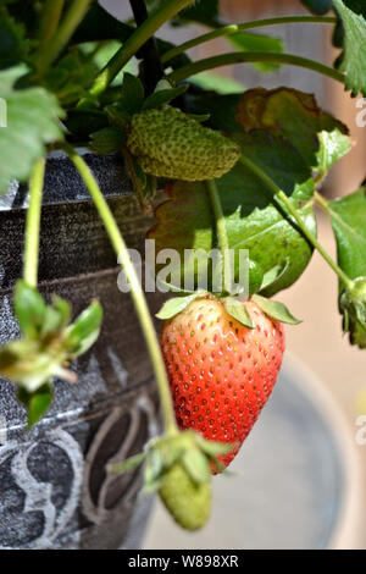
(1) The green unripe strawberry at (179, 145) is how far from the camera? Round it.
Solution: 11 inches.
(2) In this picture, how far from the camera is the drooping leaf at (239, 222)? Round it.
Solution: 12 inches.
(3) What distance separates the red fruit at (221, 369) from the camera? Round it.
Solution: 11 inches.
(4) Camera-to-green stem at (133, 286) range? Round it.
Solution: 10 inches.
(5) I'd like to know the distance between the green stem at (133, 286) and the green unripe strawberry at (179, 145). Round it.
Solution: 2 inches.
